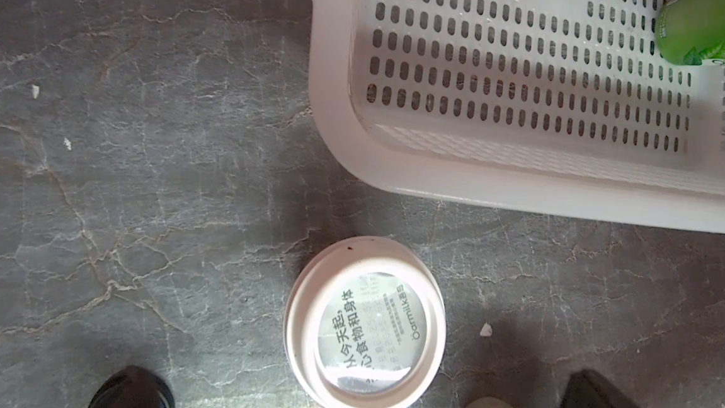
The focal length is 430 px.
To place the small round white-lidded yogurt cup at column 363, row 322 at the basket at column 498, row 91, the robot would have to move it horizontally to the right in the image.
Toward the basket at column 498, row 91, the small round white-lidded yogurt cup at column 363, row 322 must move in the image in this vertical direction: up.
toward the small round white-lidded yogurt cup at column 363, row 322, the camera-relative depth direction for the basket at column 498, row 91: closer
